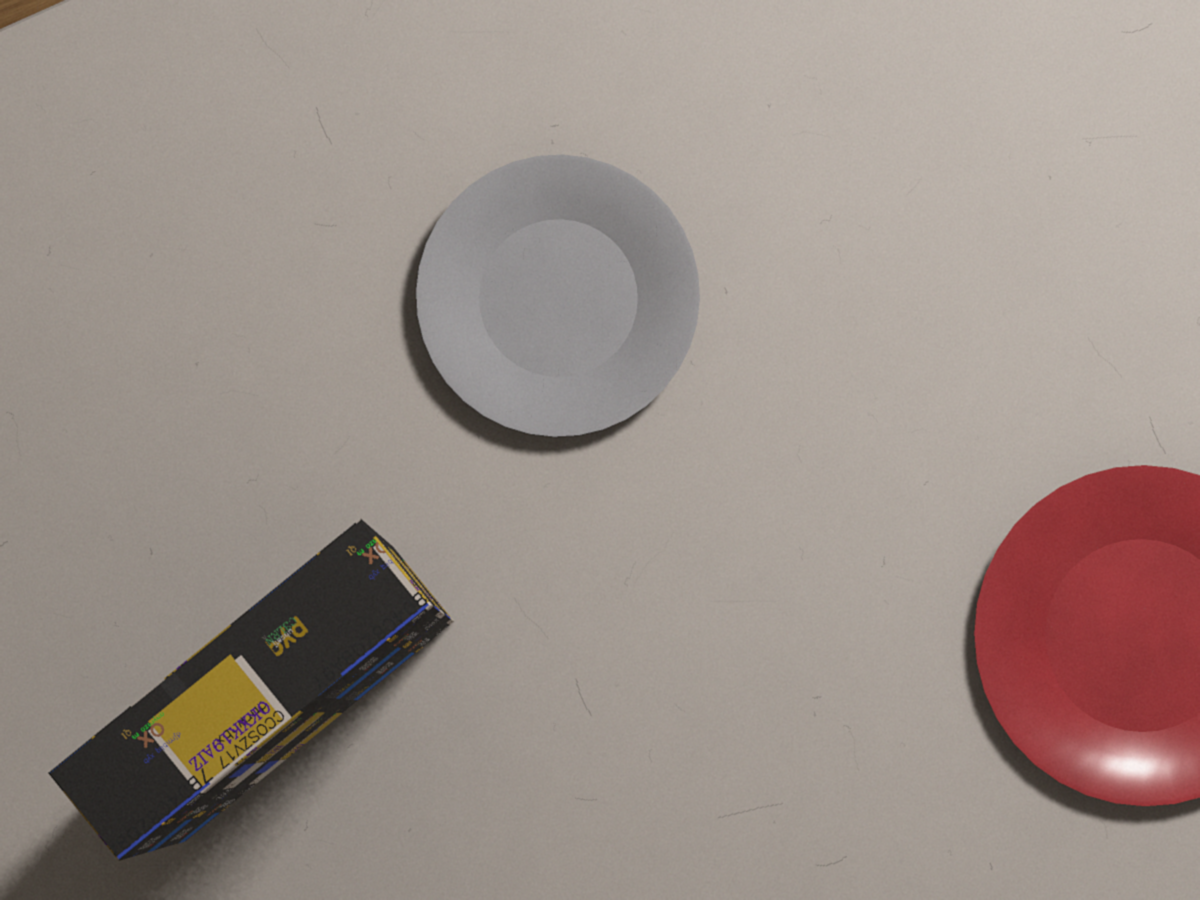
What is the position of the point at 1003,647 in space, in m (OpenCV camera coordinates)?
(0.229, 0.112, 2.044)

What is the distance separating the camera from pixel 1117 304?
81.57 inches

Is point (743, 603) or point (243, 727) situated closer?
point (243, 727)

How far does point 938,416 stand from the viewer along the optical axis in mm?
2067

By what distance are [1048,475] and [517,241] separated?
33.2 cm

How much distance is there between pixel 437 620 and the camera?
1.92 meters

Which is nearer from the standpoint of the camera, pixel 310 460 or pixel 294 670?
pixel 294 670

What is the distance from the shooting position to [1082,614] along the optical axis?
205.4cm

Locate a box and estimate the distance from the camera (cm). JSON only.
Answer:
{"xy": [252, 695], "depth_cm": 176.4}

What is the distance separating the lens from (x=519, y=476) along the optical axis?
206.4cm

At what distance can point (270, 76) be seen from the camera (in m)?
2.08

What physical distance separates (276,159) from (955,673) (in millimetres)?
488

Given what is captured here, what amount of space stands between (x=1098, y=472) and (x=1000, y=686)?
5.26 inches

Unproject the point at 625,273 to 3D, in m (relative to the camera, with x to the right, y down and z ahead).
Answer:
(0.015, -0.101, 2.069)

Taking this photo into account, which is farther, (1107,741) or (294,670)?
(1107,741)

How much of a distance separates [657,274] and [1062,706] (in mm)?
337

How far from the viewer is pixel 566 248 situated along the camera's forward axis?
2.07 meters

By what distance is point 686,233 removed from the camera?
2075 mm
